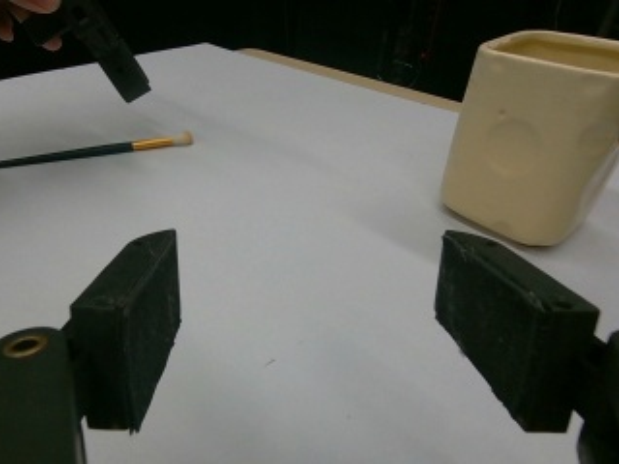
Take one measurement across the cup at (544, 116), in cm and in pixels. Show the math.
Real span ≈ 13.1 cm
Edges: (488, 229), (584, 37)
Span in the image = √((584 - 488)² + (229 - 37)²) = 215 px
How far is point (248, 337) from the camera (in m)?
0.20
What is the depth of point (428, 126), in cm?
42.5
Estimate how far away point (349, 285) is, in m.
0.24
